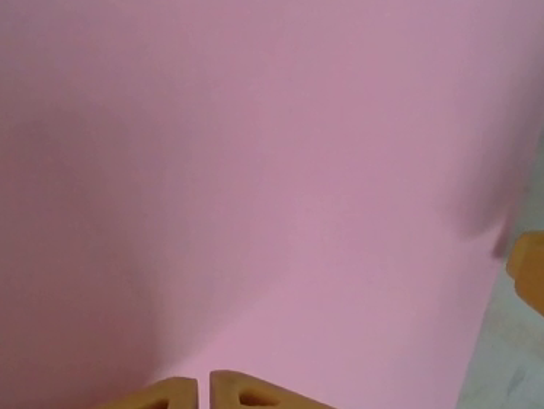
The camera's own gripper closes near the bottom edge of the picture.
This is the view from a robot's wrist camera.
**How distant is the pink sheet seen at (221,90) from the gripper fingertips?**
5.0cm

